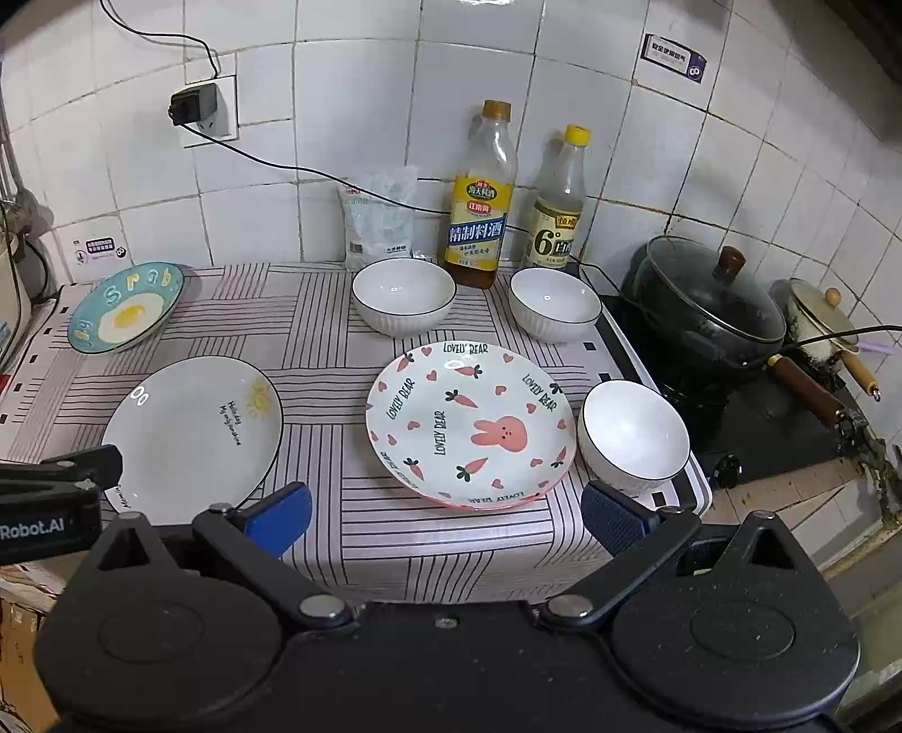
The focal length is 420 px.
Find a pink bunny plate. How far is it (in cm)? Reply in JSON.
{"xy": [471, 426], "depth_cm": 40.7}
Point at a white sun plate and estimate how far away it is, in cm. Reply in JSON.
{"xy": [192, 435], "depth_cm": 36.4}
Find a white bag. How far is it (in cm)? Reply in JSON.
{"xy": [381, 220], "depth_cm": 52.7}
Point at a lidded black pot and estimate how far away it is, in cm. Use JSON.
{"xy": [705, 305], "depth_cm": 47.2}
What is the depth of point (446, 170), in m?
0.536
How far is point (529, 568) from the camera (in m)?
0.365
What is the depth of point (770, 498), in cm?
56.5
